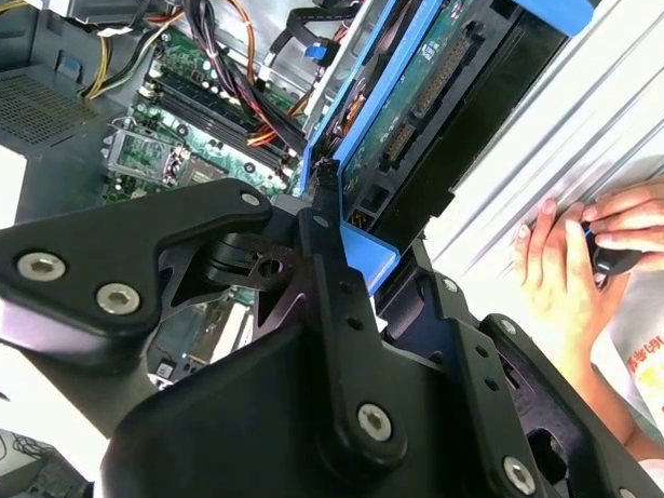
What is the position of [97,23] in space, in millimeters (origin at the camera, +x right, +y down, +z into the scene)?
(-150, -144, 268)

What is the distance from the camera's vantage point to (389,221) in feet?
0.422

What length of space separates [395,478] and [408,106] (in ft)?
0.298

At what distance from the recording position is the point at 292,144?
13.71 inches

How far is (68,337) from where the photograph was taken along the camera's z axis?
0.060 m

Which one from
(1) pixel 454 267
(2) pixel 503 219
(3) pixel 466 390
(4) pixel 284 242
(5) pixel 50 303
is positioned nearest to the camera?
(5) pixel 50 303

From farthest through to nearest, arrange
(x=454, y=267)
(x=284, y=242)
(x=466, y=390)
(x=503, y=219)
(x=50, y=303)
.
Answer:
1. (x=454, y=267)
2. (x=503, y=219)
3. (x=284, y=242)
4. (x=466, y=390)
5. (x=50, y=303)

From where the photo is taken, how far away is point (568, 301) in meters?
0.442

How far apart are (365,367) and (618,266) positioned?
0.453 m

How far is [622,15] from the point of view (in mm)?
363

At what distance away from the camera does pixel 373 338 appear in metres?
0.081

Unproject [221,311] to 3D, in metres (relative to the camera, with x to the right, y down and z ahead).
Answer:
(-0.127, 0.072, 0.495)

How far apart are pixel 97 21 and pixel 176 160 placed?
7.03 inches

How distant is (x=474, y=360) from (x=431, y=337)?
0.020 metres

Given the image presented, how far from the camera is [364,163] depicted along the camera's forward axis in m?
0.133

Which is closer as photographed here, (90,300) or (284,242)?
(90,300)

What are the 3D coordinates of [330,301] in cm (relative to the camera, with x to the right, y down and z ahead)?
(0.0, 1.0, 8.4)

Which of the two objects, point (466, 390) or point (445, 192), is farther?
point (445, 192)

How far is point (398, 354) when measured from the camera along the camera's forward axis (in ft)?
0.291

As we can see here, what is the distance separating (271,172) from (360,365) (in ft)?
1.257

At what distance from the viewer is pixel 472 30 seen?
104 millimetres

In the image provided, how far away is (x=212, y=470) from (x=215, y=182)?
0.227 feet

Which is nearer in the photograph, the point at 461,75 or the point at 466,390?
the point at 466,390
